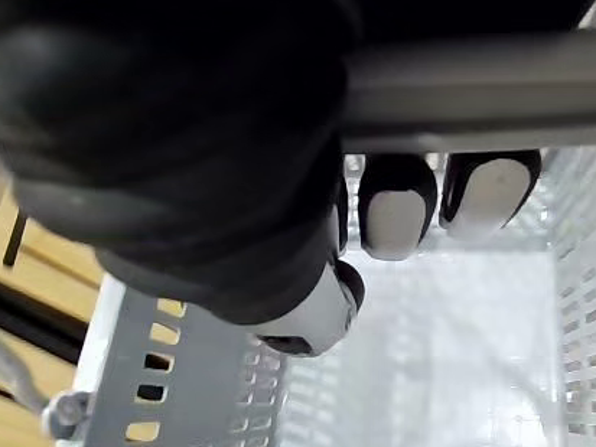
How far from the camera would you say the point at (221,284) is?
0.063 m
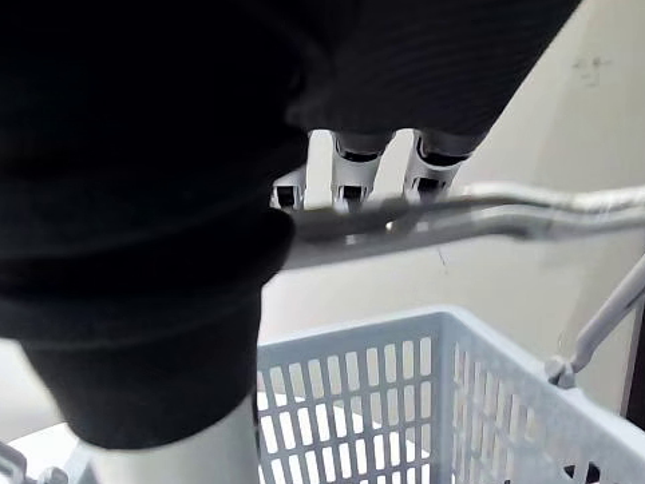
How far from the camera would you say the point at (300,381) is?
0.291 m
